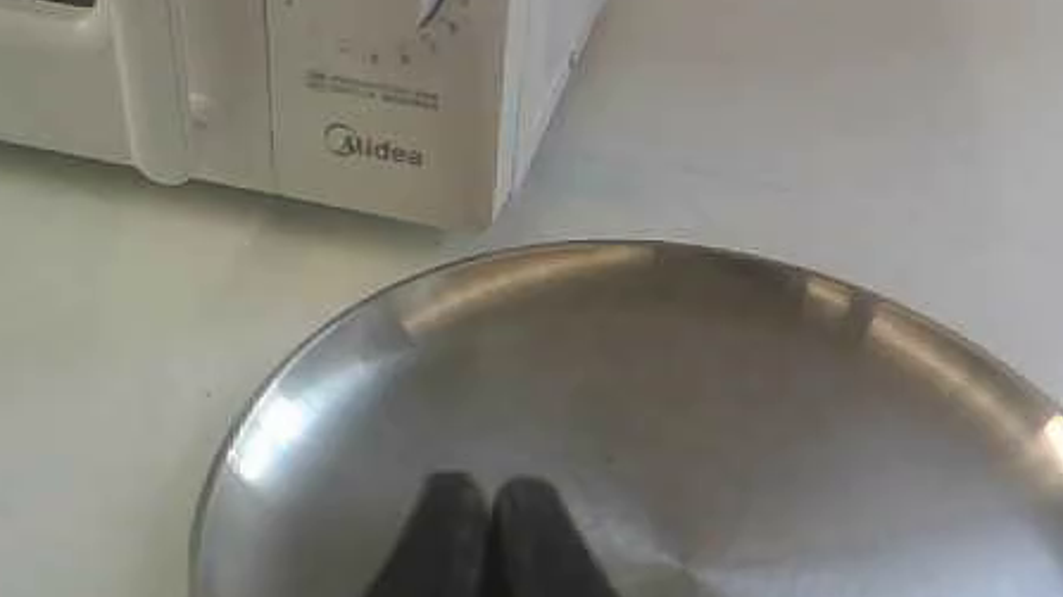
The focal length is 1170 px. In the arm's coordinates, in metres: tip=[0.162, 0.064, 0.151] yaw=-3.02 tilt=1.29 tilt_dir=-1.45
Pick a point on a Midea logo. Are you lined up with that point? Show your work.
Midea logo: at (376, 148)
Where the gripper would land if lowered vertically: below the picture
Offset right in the picture ~ -0.036 m
Offset up in the picture ~ 0.282 m
Picture right, in the arm's axes = (cos(yaw), sin(yaw)) = (cos(-3.02), sin(-3.02)) = (-0.993, -0.121)
Picture up, in the arm's axes = (-sin(yaw), cos(yaw)) = (0.121, -0.993)
Move = offset right * picture right + offset up * picture up = -0.036 * (-0.993, -0.121) + 0.282 * (0.121, -0.993) = (0.070, -0.276) m
Target = tip + move = (0.162, 0.064) + (0.070, -0.276) = (0.232, -0.212) m
Distance to move = sqrt(0.070**2 + (-0.276)**2) = 0.285 m
Lined up (within 0.02 m)? 0.285 >= 0.02, so no
